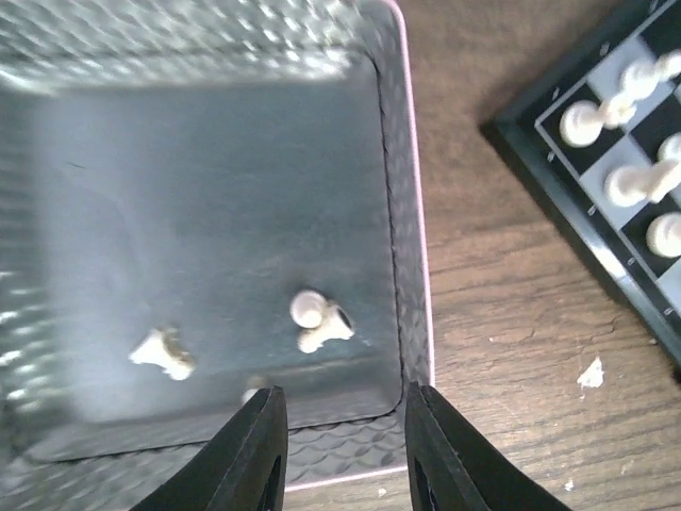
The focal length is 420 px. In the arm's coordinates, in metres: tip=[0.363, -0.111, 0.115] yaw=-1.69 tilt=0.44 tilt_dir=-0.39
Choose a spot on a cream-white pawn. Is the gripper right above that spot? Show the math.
Cream-white pawn: at (663, 236)
Spot straight below the gripper: (320, 332)
Gap right in the image ≈ 0.158 m
Gap up in the image ≈ 0.042 m
Image right, in the arm's axes = (cos(yaw), sin(yaw)) = (cos(-1.69), sin(-1.69)) = (-0.119, -0.993)
Image up, in the arm's axes = (-sin(yaw), cos(yaw)) = (0.993, -0.119)
Move = gap right × image right + gap up × image up = 0.158 × (-0.119, -0.993) + 0.042 × (0.993, -0.119) = (0.023, -0.162) m
New position = tip + move = (0.363, -0.111) + (0.023, -0.162) = (0.386, -0.273) m
Length of the move = √(0.023² + (-0.162)²) = 0.164 m
Lined up (within 0.02 m)? 0.164 ≥ 0.02, so no
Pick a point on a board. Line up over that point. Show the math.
Board: at (564, 176)
Spot straight below the gripper: (320, 332)
Gap right in the image ≈ 0.111 m
Gap up in the image ≈ 0.071 m
Image right, in the arm's axes = (cos(yaw), sin(yaw)) = (cos(-1.69), sin(-1.69)) = (-0.119, -0.993)
Image up, in the arm's axes = (-sin(yaw), cos(yaw)) = (0.993, -0.119)
Move = gap right × image right + gap up × image up = 0.111 × (-0.119, -0.993) + 0.071 × (0.993, -0.119) = (0.057, -0.119) m
New position = tip + move = (0.363, -0.111) + (0.057, -0.119) = (0.420, -0.230) m
Length of the move = √(0.057² + (-0.119)²) = 0.132 m
Lined up before moving (within 0.02 m)? 0.132 ≥ 0.02, so no
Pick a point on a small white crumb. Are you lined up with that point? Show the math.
Small white crumb: at (592, 377)
Spot straight below the gripper: (320, 332)
Gap right in the image ≈ 0.141 m
Gap up in the image ≈ -0.030 m
Image right, in the arm's axes = (cos(yaw), sin(yaw)) = (cos(-1.69), sin(-1.69)) = (-0.119, -0.993)
Image up, in the arm's axes = (-sin(yaw), cos(yaw)) = (0.993, -0.119)
Move = gap right × image right + gap up × image up = 0.141 × (-0.119, -0.993) + (-0.030) × (0.993, -0.119) = (-0.047, -0.136) m
New position = tip + move = (0.363, -0.111) + (-0.047, -0.136) = (0.316, -0.247) m
Length of the move = √((-0.047)² + (-0.136)²) = 0.144 m
Lined up (within 0.02 m)? 0.144 ≥ 0.02, so no
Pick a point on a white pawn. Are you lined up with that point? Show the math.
White pawn: at (585, 119)
Spot straight below the gripper: (320, 332)
Gap right in the image ≈ 0.116 m
Gap up in the image ≈ 0.093 m
Image right, in the arm's axes = (cos(yaw), sin(yaw)) = (cos(-1.69), sin(-1.69)) = (-0.119, -0.993)
Image up, in the arm's axes = (-sin(yaw), cos(yaw)) = (0.993, -0.119)
Move = gap right × image right + gap up × image up = 0.116 × (-0.119, -0.993) + 0.093 × (0.993, -0.119) = (0.079, -0.126) m
New position = tip + move = (0.363, -0.111) + (0.079, -0.126) = (0.442, -0.237) m
Length of the move = √(0.079² + (-0.126)²) = 0.149 m
Lined up (within 0.02 m)? 0.149 ≥ 0.02, so no
